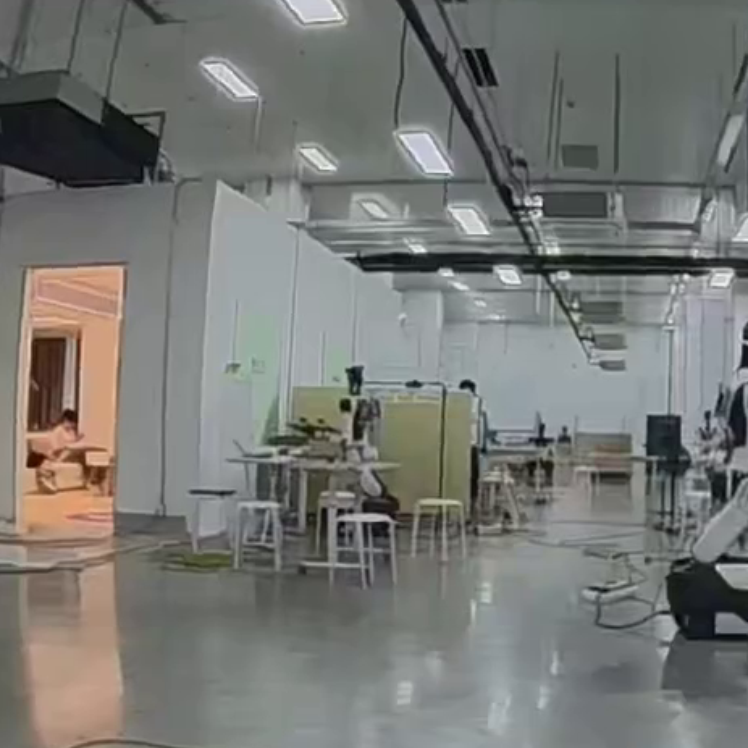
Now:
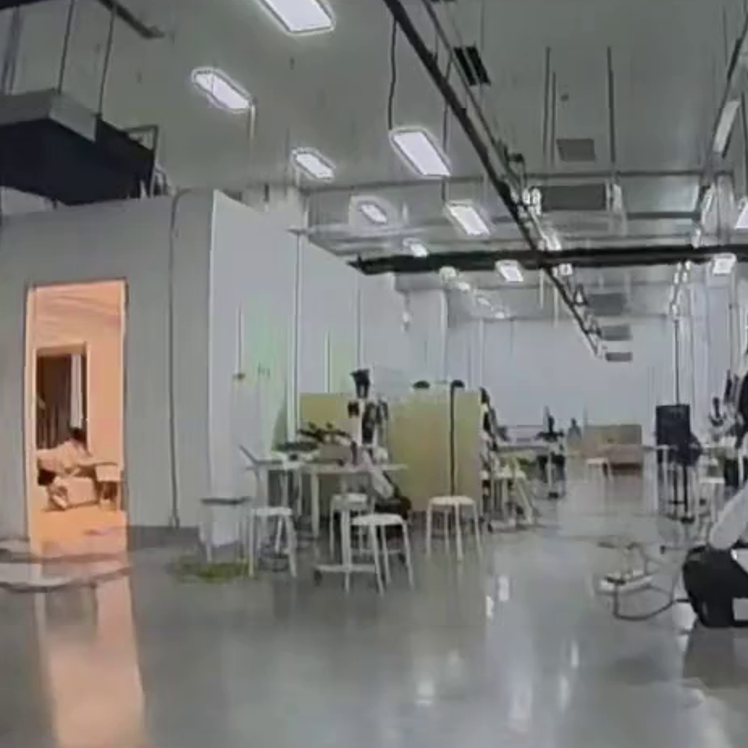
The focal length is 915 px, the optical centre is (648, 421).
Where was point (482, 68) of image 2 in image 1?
[490, 70]
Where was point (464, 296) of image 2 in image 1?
[461, 297]
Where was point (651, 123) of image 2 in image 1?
[656, 133]
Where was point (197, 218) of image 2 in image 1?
[199, 207]
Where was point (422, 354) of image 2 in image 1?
[416, 354]
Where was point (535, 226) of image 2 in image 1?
[535, 231]
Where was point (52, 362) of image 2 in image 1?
[47, 344]
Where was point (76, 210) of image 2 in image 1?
[79, 193]
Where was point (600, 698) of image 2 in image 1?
[579, 706]
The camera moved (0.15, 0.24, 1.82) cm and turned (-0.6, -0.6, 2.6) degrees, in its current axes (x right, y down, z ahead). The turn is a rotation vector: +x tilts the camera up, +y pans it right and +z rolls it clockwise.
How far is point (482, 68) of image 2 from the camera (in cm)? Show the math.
In image 1: (490, 70)
Lens distortion: too large to triangulate
Estimated depth ≈ 846.4 cm
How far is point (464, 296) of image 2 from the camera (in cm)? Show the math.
In image 1: (461, 297)
Lens distortion: small
Without the rotation = (461, 297) rotated by (0.6, 0.6, -2.6) degrees = (465, 296)
Disparity in x = 465 − 464 = 1 px, too small to triangulate
Estimated depth ≈ 787.8 cm
